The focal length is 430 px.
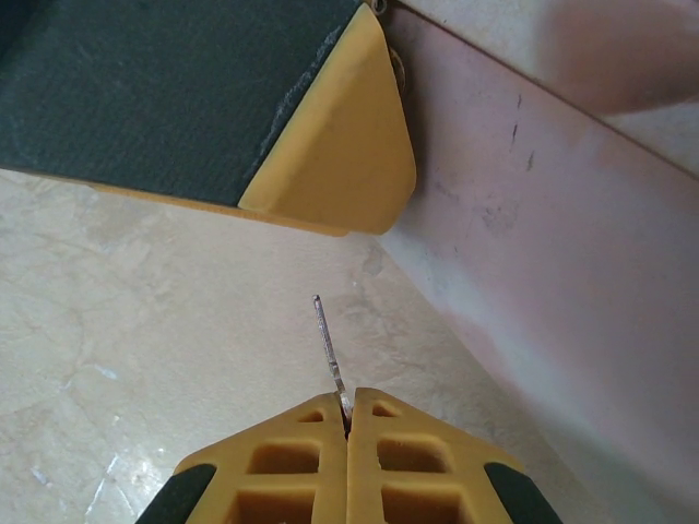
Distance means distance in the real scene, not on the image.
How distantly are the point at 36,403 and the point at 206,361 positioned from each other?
8.3cm

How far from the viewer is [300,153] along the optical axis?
0.217ft

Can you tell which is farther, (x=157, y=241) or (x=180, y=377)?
(x=157, y=241)

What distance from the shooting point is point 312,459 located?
0.073m

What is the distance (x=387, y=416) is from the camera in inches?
3.12

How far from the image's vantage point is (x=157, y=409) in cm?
18.2

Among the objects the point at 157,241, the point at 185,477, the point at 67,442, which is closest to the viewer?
the point at 185,477

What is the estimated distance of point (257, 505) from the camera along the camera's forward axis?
2.39 inches

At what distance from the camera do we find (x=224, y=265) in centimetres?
20.8

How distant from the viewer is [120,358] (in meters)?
0.196

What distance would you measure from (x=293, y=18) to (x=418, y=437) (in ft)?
0.229

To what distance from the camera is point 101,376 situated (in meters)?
0.193

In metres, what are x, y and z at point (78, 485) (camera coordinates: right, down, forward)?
(-0.112, 0.092, 0.173)

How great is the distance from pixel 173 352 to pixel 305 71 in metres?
0.163

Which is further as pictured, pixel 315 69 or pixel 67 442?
pixel 67 442

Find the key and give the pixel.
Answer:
(326,344)

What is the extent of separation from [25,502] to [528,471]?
19.9 centimetres

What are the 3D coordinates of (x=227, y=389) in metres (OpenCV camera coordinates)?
(-0.053, 0.055, 0.181)

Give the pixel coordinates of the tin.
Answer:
(546, 241)
